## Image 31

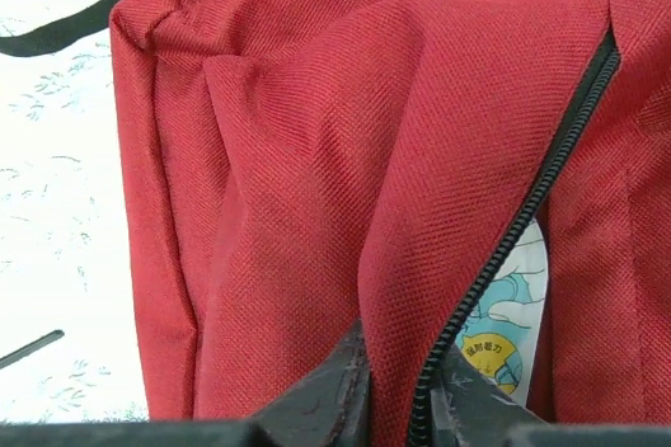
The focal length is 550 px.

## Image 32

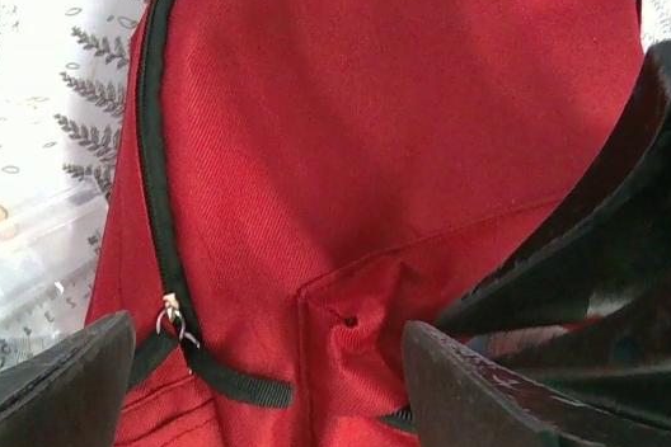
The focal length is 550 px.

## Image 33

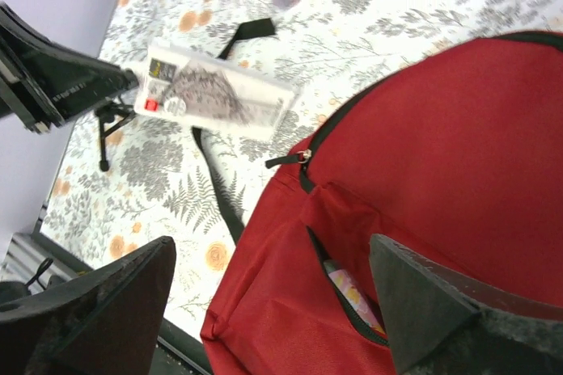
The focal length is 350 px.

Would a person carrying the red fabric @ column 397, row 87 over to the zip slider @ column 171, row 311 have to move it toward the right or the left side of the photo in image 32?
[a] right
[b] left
[b]
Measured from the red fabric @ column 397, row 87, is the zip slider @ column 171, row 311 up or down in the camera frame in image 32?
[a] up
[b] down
[b]
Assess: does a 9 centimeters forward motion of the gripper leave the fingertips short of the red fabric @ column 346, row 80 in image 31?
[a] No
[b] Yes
[a]
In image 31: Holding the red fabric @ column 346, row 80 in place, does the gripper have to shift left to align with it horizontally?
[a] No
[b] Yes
[b]
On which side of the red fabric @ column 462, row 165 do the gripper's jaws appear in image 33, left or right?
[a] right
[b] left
[b]
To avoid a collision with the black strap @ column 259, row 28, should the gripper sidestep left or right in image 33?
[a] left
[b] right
[b]
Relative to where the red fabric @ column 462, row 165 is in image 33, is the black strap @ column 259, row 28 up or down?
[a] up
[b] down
[a]
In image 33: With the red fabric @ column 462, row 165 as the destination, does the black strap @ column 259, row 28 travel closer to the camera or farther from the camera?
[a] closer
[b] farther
[a]
